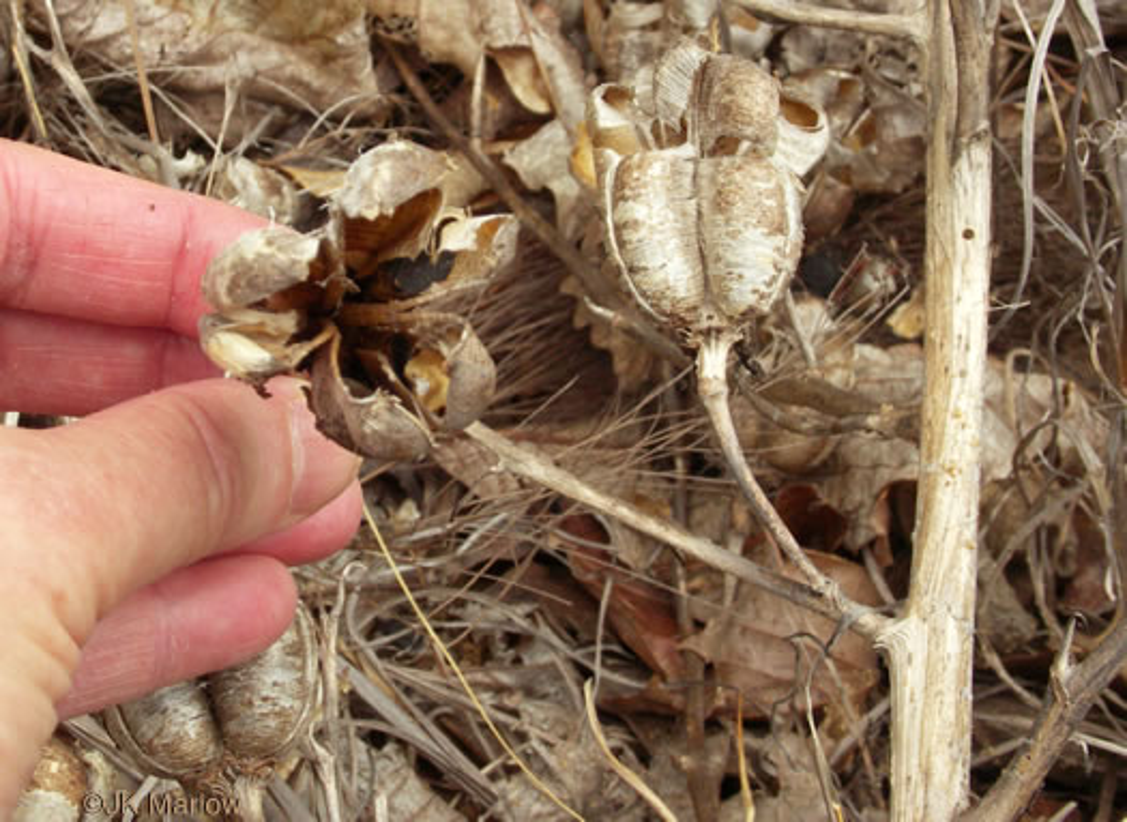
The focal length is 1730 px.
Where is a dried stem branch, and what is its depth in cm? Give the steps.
Location: (666, 531)
Endpoints: (464, 432), (885, 629)
Apparent size = √((885 - 464)² + (629 - 432)²) = 465 px
Actual size ≈ 7.2 cm
Depth = focal length · actual size / apparent size = 1730 · 7.2 / 465 = 26.8 cm
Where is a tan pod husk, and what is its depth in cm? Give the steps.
Location: (269, 696)
Endpoints: (232, 756), (312, 621)
Apparent size = √((312 - 232)² + (756 - 621)²) = 157 px
Actual size ≈ 2.5 cm
Depth = focal length · actual size / apparent size = 1730 · 2.5 / 157 = 27.5 cm
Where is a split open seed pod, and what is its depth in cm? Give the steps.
Location: (368, 305)
Endpoints: (256, 383), (509, 215)
Apparent size = √((509 - 256)² + (383 - 215)²) = 304 px
Actual size ≈ 3.9 cm
Depth = focal length · actual size / apparent size = 1730 · 3.9 / 304 = 22.2 cm
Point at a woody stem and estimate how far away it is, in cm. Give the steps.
Location: (743, 471)
Endpoints: (698, 350), (842, 612)
Apparent size = √((842 - 698)² + (612 - 350)²) = 299 px
Actual size ≈ 4.4 cm
Depth = focal length · actual size / apparent size = 1730 · 4.4 / 299 = 25.5 cm
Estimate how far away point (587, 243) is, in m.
0.338
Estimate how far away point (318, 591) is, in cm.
32.3
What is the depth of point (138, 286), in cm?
28.3
